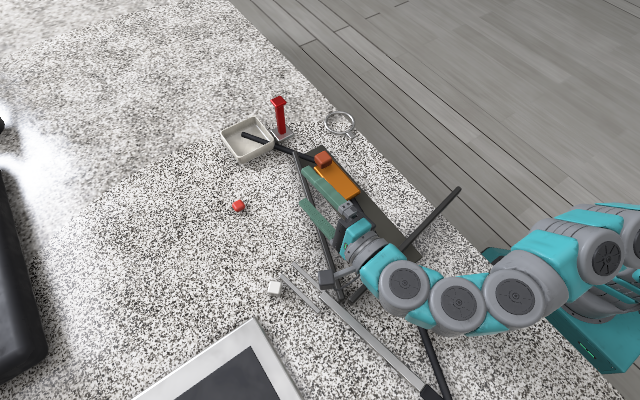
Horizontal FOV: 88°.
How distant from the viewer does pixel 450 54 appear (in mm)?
2164

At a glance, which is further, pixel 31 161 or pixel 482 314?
pixel 31 161

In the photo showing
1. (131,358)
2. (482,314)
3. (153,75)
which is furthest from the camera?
(153,75)

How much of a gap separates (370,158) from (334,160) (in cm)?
8.4

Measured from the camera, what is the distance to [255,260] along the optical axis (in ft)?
2.08

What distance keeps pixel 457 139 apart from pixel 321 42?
1109 mm

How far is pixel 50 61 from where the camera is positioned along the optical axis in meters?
0.92

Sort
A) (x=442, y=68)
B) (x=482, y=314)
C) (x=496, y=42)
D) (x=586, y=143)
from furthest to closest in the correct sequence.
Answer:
1. (x=496, y=42)
2. (x=442, y=68)
3. (x=586, y=143)
4. (x=482, y=314)

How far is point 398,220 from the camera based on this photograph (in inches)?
26.90

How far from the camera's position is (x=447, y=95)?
196.8 cm

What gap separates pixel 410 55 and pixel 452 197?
5.814ft

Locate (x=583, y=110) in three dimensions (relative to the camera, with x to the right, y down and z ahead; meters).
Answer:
(1.530, -0.520, 1.923)

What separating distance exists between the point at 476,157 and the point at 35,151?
5.804ft

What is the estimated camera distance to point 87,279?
0.61 m

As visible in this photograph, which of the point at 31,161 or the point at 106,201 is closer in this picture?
the point at 106,201

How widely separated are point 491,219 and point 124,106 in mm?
1515

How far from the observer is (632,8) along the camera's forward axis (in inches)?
97.48

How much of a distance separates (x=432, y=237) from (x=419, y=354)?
22.2 cm

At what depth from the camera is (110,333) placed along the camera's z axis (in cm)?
56.4

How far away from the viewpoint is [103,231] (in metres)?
0.66

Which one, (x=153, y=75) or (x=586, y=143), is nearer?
(x=153, y=75)

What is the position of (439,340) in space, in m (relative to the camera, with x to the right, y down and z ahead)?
(0.205, 0.241, 0.567)

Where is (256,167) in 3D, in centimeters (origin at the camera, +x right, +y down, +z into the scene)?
(-14.3, -7.3, 74.5)
